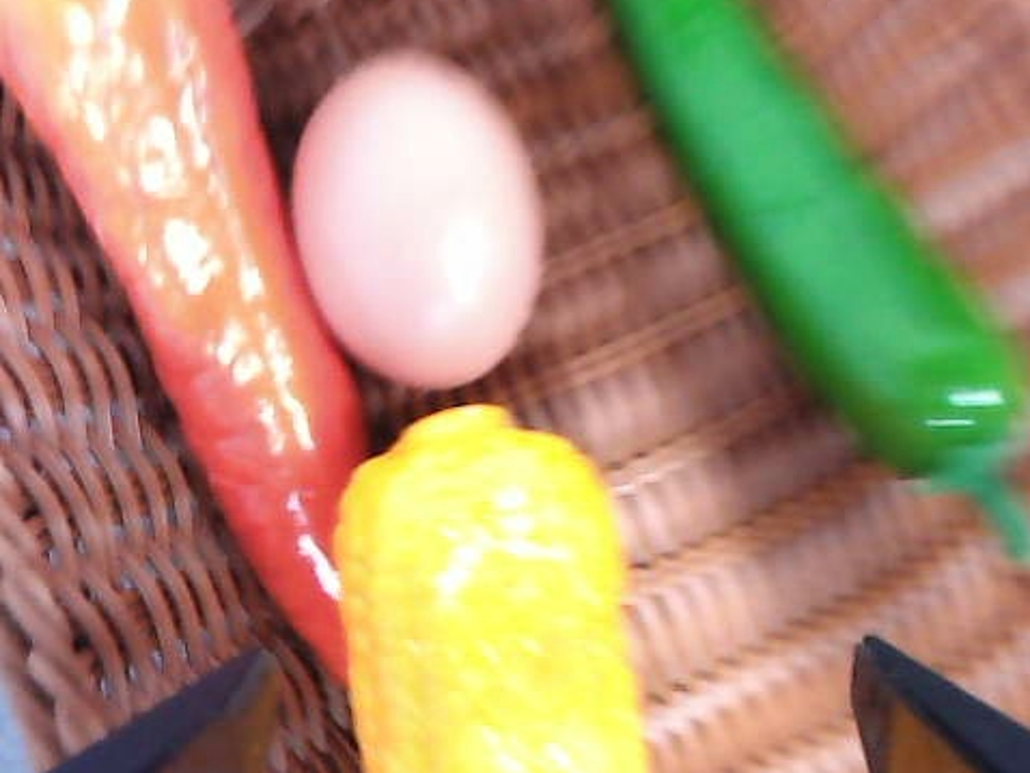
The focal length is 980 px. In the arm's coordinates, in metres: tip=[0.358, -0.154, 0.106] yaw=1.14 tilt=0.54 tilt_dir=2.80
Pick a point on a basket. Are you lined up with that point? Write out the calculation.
Basket: at (770, 560)
Going straight down, the gripper lands at: (583, 659)
Offset right in the picture ≈ 0.035 m
Offset up in the picture ≈ 0.016 m
Picture right, in the arm's axes = (cos(yaw), sin(yaw)) = (cos(1.14), sin(1.14)) = (0.418, 0.909)
Picture up, in the arm's axes = (-sin(yaw), cos(yaw)) = (-0.909, 0.418)
Move = offset right × picture right + offset up × picture up = 0.035 × (0.418, 0.909) + 0.016 × (-0.909, 0.418) = (0.000, 0.039) m
Target = tip + move = (0.358, -0.154) + (0.000, 0.039) = (0.358, -0.115) m
Length of the move = √(0.000² + 0.039²) = 0.039 m
Lined up (within 0.02 m)? 0.039 ≥ 0.02, so no
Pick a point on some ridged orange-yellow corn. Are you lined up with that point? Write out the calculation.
Ridged orange-yellow corn: at (490, 692)
Going straight down, the gripper lands at: (583, 659)
Offset right in the picture ≈ -0.013 m
Offset up in the picture ≈ -0.005 m
Picture right, in the arm's axes = (cos(yaw), sin(yaw)) = (cos(1.14), sin(1.14)) = (0.418, 0.909)
Picture up, in the arm's axes = (-sin(yaw), cos(yaw)) = (-0.909, 0.418)
Move = offset right × picture right + offset up × picture up = -0.013 × (0.418, 0.909) + (-0.005) × (-0.909, 0.418) = (-0.001, -0.014) m
Target = tip + move = (0.358, -0.154) + (-0.001, -0.014) = (0.357, -0.168) m
Length of the move = √((-0.001)² + (-0.014)²) = 0.014 m
Lined up (within 0.02 m)? 0.014 < 0.02, so yes
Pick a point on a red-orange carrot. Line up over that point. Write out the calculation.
Red-orange carrot: at (186, 283)
Going straight down, the gripper lands at: (583, 659)
Offset right in the picture ≈ -0.066 m
Offset up in the picture ≈ 0.061 m
Picture right, in the arm's axes = (cos(yaw), sin(yaw)) = (cos(1.14), sin(1.14)) = (0.418, 0.909)
Picture up, in the arm's axes = (-sin(yaw), cos(yaw)) = (-0.909, 0.418)
Move = offset right × picture right + offset up × picture up = -0.066 × (0.418, 0.909) + 0.061 × (-0.909, 0.418) = (-0.083, -0.034) m
Target = tip + move = (0.358, -0.154) + (-0.083, -0.034) = (0.275, -0.188) m
Length of the move = √((-0.083)² + (-0.034)²) = 0.090 m
Lined up already (within 0.02 m)? 0.090 ≥ 0.02, so no
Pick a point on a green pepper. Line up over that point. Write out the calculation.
Green pepper: at (809, 242)
Going straight down, the gripper lands at: (583, 659)
Offset right in the picture ≈ 0.040 m
Offset up in the picture ≈ 0.073 m
Picture right, in the arm's axes = (cos(yaw), sin(yaw)) = (cos(1.14), sin(1.14)) = (0.418, 0.909)
Picture up, in the arm's axes = (-sin(yaw), cos(yaw)) = (-0.909, 0.418)
Move = offset right × picture right + offset up × picture up = 0.040 × (0.418, 0.909) + 0.073 × (-0.909, 0.418) = (-0.050, 0.067) m
Target = tip + move = (0.358, -0.154) + (-0.050, 0.067) = (0.308, -0.087) m
Length of the move = √((-0.050)² + 0.067²) = 0.084 m
Lined up already (within 0.02 m)? 0.084 ≥ 0.02, so no
